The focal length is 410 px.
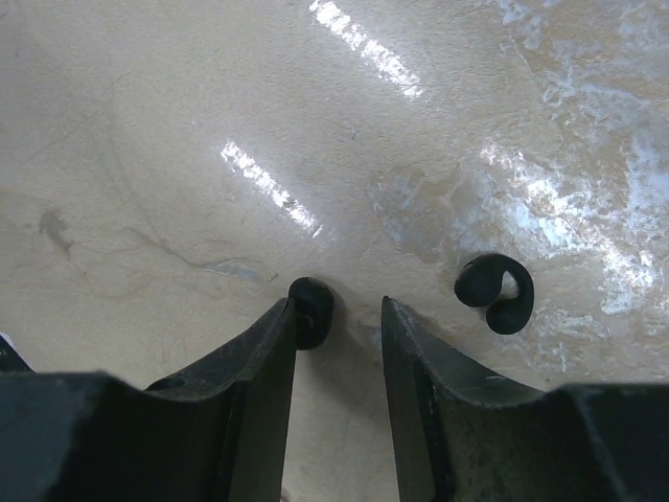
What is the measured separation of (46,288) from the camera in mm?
195

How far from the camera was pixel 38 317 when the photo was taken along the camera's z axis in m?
0.199

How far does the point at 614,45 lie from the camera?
0.123m

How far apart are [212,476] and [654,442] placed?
5.6 centimetres

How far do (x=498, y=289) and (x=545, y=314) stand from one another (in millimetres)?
22

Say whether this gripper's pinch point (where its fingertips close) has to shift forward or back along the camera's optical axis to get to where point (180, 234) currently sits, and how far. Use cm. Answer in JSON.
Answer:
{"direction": "forward", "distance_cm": 2.2}

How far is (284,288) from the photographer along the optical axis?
0.162m

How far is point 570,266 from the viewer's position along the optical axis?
0.440 ft

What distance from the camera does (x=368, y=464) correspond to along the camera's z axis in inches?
6.43

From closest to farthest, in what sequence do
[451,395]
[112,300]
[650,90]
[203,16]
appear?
[451,395]
[650,90]
[203,16]
[112,300]

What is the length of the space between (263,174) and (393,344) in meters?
0.084

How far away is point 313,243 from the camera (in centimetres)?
15.7

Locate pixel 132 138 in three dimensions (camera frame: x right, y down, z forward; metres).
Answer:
(-0.088, -0.050, 0.171)

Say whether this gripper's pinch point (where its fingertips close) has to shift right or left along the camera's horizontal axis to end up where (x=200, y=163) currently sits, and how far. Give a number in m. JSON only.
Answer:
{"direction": "left", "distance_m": 0.056}

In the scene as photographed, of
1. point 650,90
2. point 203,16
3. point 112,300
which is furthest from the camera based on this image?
point 112,300

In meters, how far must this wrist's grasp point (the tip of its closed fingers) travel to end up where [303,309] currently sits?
0.013

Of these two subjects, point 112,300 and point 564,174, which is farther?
point 112,300

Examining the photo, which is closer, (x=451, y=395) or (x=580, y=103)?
(x=451, y=395)

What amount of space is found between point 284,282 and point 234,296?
0.023 metres

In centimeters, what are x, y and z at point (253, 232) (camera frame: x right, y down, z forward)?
(-3.5, -1.0, 16.3)

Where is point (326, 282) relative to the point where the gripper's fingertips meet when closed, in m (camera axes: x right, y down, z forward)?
(-0.005, -0.008, 0.008)

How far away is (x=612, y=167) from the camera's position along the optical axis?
0.417ft

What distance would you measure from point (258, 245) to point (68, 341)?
0.114 metres

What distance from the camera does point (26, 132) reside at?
0.185 meters

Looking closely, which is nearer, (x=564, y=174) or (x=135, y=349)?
(x=564, y=174)

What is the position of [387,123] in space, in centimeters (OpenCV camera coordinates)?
(1.6, -4.7, 14.3)
